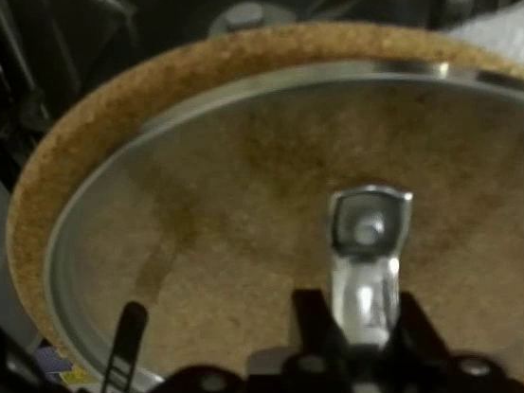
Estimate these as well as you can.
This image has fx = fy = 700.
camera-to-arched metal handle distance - 15.1 cm
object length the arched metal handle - 3.6 cm
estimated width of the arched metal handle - 1.5 cm
